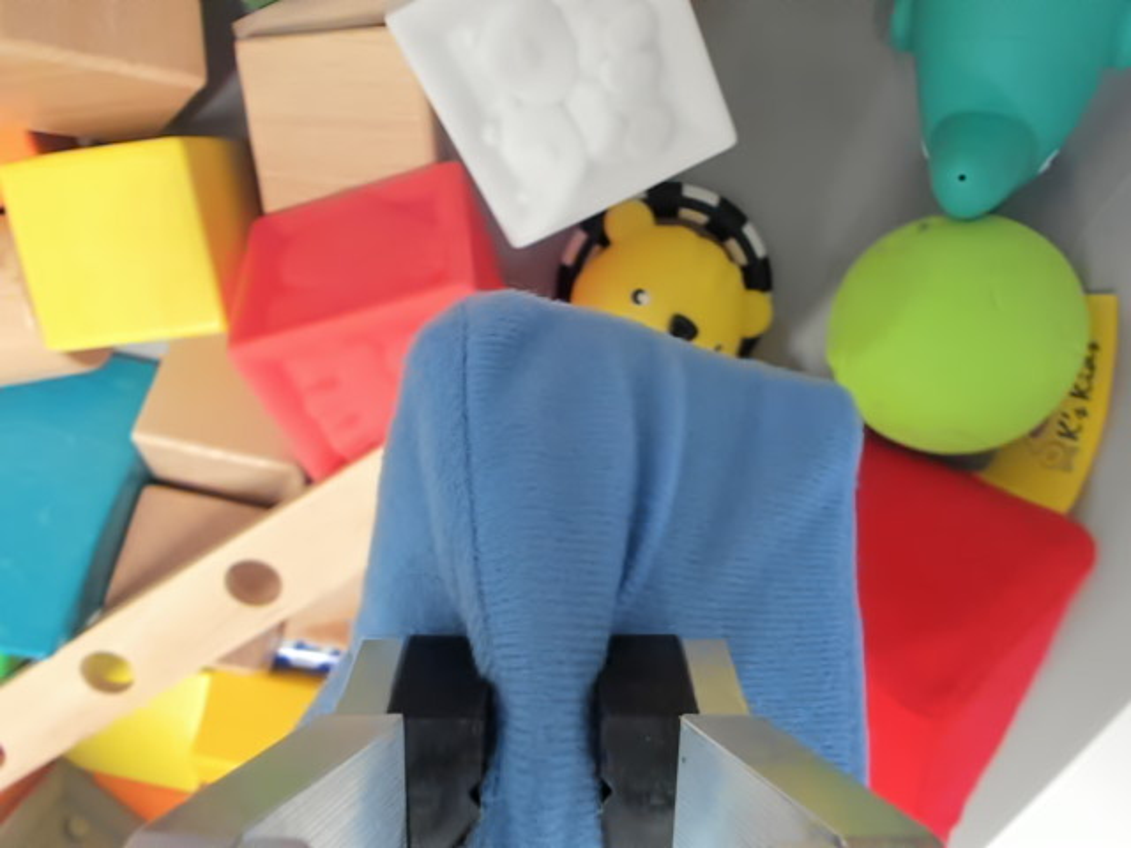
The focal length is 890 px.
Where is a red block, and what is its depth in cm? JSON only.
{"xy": [347, 272], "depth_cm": 20.4}
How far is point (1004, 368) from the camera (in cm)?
20.6
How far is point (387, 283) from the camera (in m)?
0.198
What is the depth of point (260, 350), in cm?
19.3
